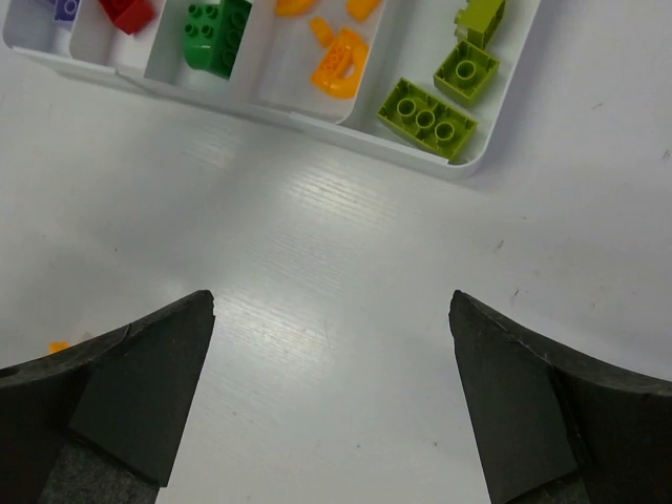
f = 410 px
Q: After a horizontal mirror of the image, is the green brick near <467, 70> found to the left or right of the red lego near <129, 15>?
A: Left.
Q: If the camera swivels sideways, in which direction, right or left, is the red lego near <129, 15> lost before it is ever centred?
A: Right.
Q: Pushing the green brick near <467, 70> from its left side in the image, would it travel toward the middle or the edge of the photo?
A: The edge.
